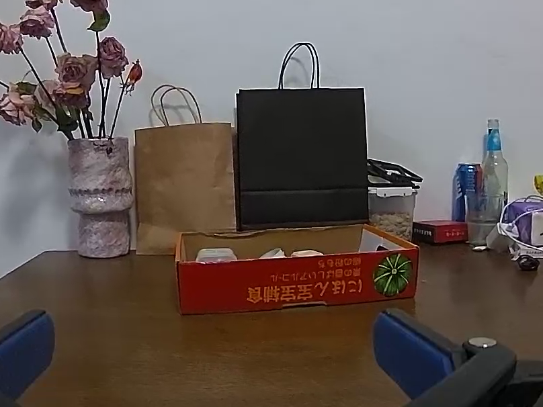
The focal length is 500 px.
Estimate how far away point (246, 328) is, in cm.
57.6
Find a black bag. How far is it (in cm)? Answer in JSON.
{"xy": [301, 159], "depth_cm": 96.3}
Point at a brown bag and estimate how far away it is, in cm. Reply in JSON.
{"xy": [185, 185], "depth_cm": 101.5}
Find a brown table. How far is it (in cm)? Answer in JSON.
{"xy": [190, 367], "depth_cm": 47.5}
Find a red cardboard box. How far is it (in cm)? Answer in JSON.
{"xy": [298, 283], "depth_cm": 63.3}
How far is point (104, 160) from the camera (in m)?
0.96
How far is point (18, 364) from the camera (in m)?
0.12
